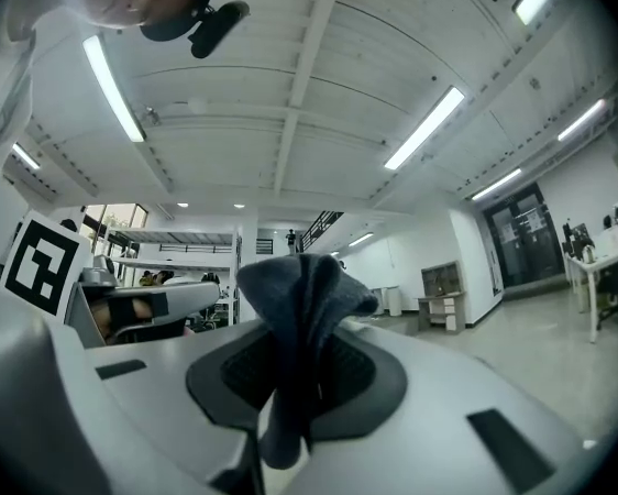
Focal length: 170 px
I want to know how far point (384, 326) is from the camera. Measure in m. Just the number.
2.95
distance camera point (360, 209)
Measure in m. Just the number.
3.26
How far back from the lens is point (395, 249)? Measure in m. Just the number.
4.23
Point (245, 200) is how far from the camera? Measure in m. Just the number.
2.63
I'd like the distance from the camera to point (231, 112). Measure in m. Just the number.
1.35
